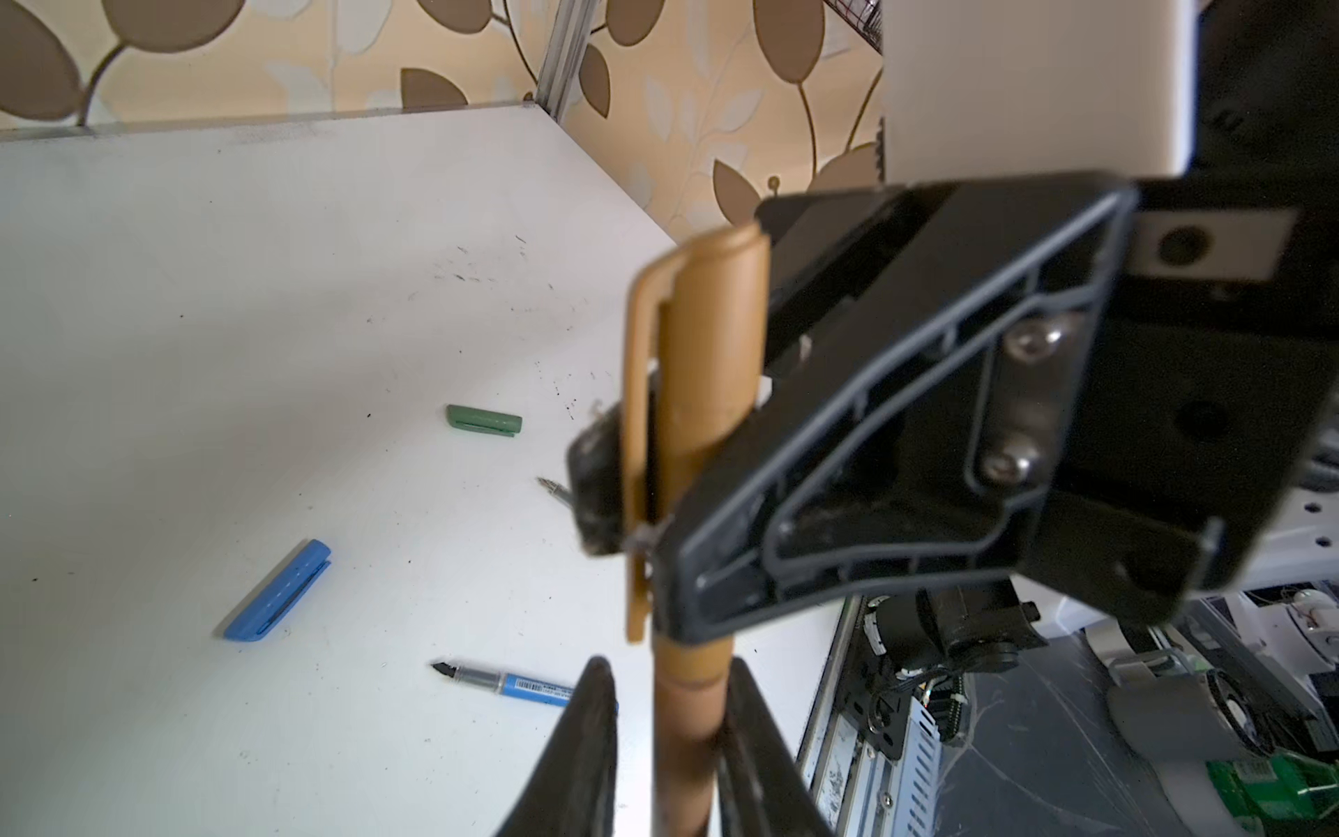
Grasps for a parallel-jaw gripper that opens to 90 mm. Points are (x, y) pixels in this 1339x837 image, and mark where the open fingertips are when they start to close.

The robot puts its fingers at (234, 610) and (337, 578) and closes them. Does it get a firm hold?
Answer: No

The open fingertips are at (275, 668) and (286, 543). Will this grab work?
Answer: No

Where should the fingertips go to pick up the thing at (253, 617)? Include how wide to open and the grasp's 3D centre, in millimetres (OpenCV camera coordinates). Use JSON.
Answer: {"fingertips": [[254, 576], [317, 614]], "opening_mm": 40, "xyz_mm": [-221, 97, 269]}

